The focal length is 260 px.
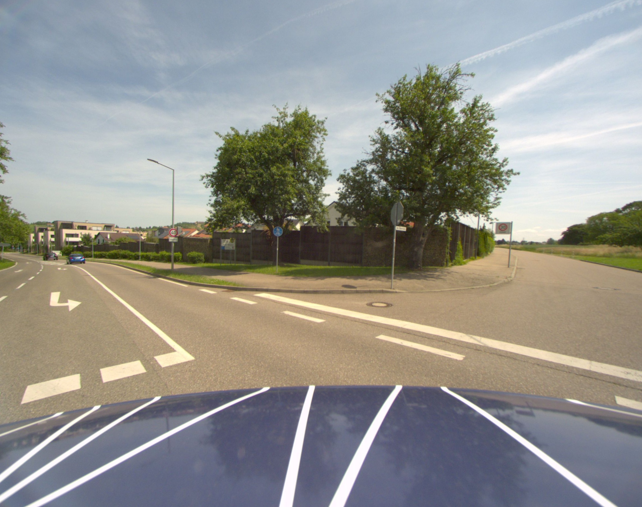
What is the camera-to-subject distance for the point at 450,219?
1657 centimetres

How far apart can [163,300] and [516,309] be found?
11.8 m

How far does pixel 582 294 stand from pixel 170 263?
33720 millimetres

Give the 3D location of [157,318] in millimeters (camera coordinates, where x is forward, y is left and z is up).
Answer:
(6542, 4303, -1698)

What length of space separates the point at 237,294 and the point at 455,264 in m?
15.7

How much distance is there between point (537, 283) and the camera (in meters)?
13.7

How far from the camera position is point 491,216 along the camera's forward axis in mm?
14135

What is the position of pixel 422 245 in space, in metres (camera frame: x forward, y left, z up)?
(15.33, -5.90, 0.49)

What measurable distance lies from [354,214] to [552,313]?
30.8 ft

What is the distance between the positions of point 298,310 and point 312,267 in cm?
1275

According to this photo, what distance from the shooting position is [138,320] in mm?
6340

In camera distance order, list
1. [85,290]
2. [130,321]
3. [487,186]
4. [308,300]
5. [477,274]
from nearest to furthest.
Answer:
[130,321]
[308,300]
[85,290]
[487,186]
[477,274]

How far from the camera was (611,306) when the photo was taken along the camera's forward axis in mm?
8759

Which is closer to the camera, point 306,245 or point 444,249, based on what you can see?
point 444,249

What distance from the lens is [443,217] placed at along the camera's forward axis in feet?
55.5

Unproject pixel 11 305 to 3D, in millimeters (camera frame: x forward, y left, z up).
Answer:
(7942, 10055, -1678)

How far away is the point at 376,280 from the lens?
12997 mm

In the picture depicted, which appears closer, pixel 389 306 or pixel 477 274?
pixel 389 306

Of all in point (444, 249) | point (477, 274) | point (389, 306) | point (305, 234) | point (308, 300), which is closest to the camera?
point (389, 306)

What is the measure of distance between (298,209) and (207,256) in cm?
1458

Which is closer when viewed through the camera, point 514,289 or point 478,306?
point 478,306

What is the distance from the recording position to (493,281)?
13.3m

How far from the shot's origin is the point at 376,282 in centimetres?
1231
